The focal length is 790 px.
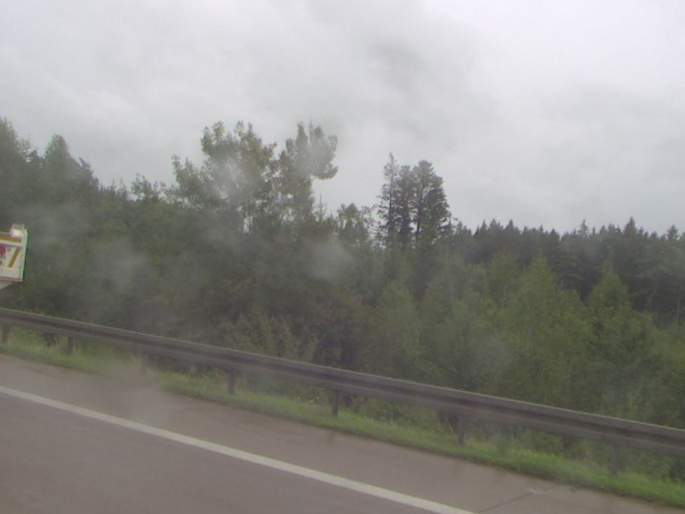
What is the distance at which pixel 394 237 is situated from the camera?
50.7 meters

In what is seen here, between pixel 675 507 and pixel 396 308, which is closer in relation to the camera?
pixel 675 507

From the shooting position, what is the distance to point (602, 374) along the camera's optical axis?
102 ft

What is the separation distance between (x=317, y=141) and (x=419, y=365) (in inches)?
409

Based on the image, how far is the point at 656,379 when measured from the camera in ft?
103

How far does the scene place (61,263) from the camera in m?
8.78

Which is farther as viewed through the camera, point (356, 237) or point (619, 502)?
point (356, 237)

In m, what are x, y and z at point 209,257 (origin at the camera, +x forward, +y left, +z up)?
(33.75, 5.70, -0.03)

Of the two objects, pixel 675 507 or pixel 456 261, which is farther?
pixel 456 261

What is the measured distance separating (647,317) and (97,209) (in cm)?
2693

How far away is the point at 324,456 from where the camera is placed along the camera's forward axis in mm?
8340

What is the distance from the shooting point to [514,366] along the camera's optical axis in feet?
101

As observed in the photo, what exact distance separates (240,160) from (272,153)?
1641 millimetres

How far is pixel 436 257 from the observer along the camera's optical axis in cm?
5480

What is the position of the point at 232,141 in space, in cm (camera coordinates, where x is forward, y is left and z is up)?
(3617, 498, 502)

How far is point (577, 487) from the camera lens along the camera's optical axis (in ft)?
29.1

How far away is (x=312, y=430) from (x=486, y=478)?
8.93 feet

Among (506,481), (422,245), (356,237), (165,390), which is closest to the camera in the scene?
(506,481)

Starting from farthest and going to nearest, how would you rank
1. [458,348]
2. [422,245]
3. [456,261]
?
[456,261] → [422,245] → [458,348]

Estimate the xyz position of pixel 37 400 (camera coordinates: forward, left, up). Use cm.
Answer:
(899, 353, -158)

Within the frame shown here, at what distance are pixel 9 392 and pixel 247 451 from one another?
3.74 metres

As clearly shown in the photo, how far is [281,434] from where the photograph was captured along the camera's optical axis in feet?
30.6

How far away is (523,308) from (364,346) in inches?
314
